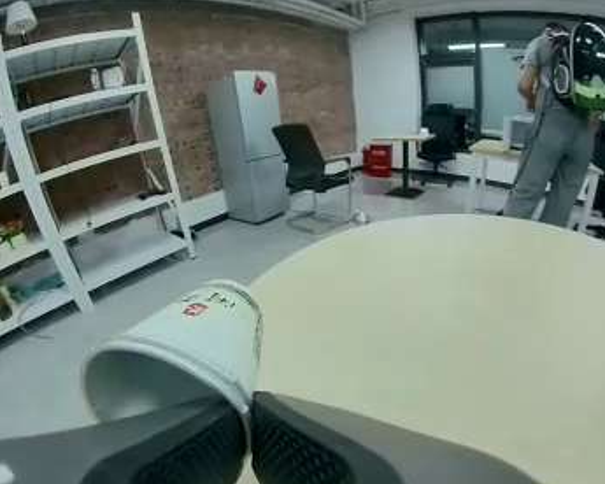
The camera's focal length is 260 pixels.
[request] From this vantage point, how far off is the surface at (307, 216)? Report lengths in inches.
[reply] Somewhere near 116.7 in.
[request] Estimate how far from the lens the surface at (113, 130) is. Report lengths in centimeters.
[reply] Approximately 195.9 cm.
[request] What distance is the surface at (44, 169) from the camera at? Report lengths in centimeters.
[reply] 157.5 cm, roughly.
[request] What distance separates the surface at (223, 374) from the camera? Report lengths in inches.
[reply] Roughly 3.4 in.
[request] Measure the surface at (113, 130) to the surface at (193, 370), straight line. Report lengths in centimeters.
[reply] I'd say 272.0 cm.
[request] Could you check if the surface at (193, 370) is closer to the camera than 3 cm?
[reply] no
